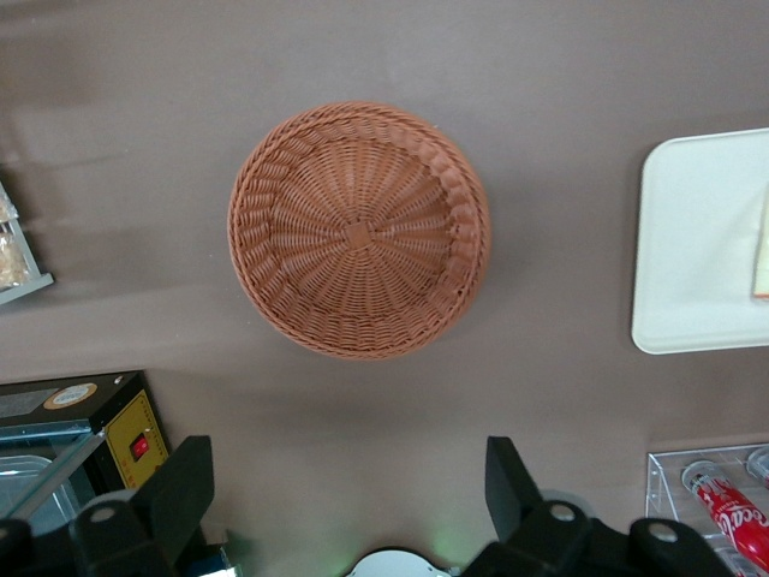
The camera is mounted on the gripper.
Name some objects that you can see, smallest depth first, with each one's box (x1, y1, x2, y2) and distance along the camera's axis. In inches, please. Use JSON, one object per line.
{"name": "white rectangular tray", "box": [632, 129, 769, 353], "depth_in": 21.1}
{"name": "black and yellow machine", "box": [0, 371, 169, 530], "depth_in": 21.5}
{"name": "plastic-wrapped food package", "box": [0, 188, 18, 222], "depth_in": 21.8}
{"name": "brown wicker basket", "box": [228, 102, 490, 359], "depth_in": 22.0}
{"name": "plastic-wrapped food package", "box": [0, 233, 29, 290], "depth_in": 22.4}
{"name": "red Coca-Cola bottle", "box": [681, 460, 769, 571], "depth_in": 22.5}
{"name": "gray rack", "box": [0, 219, 54, 305], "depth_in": 23.0}
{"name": "clear plastic bin", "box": [645, 444, 769, 549], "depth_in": 26.6}

